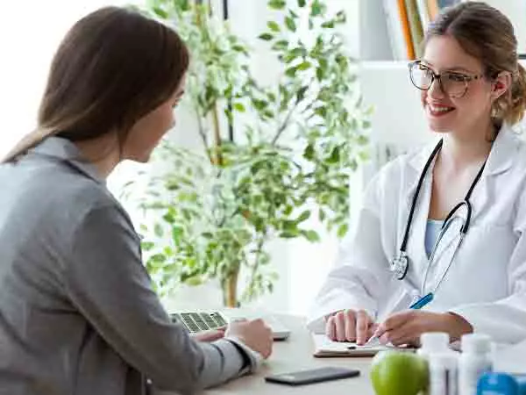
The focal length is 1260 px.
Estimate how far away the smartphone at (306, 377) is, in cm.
209.8
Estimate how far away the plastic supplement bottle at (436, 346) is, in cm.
182.0
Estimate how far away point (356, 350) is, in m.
2.305
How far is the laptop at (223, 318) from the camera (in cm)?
256.4
